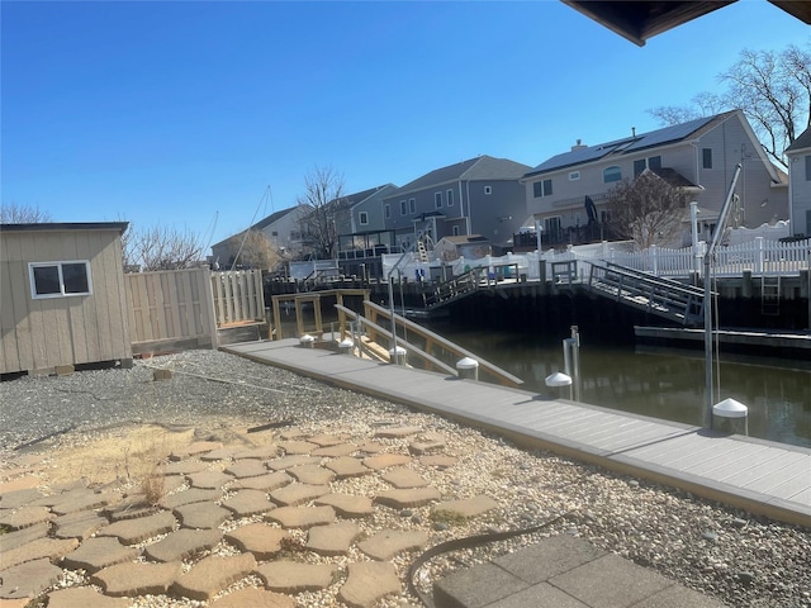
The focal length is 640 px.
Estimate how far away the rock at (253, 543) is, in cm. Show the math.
Edges: (230, 531), (278, 554)
Actual size ≈ 31.5 cm
Size in the image = √((278 − 230)² + (554 − 531)²) = 53 px
Distance = focal length × actual size / size in the image = 640 × 31.5 / 53 = 380.4 cm
